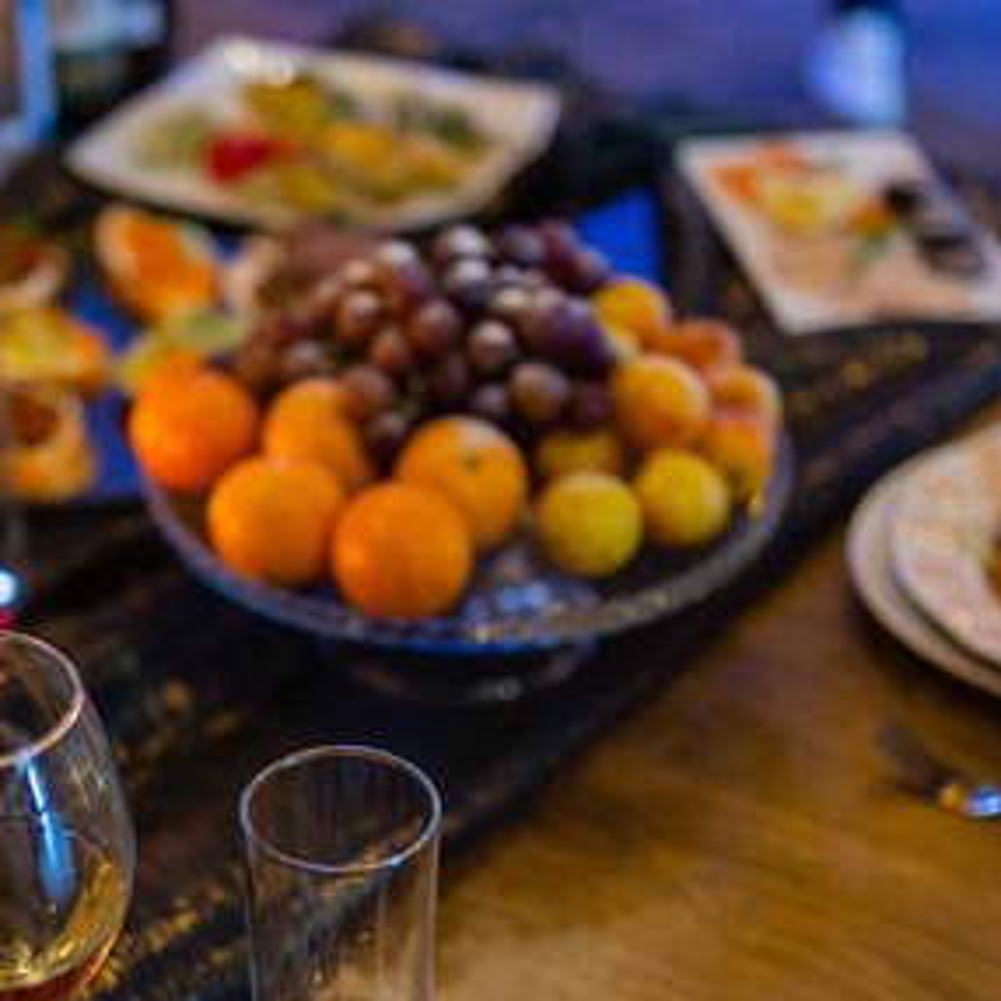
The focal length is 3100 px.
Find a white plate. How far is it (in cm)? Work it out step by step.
Pixel: (348, 71)
Opposite edges: (68, 152), (558, 120)
Span in pixels = √((558 − 68)² + (152 − 120)²) = 491 px
Actual span ≈ 26.0 cm
Depth = focal length × actual span ÷ span in pixels = 3100 × 26.0 ÷ 491 = 164.2 cm
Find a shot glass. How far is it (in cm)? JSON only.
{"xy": [344, 964], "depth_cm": 98.4}
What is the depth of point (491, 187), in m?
1.57
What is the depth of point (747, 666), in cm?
123.8
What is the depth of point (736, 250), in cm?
151.4
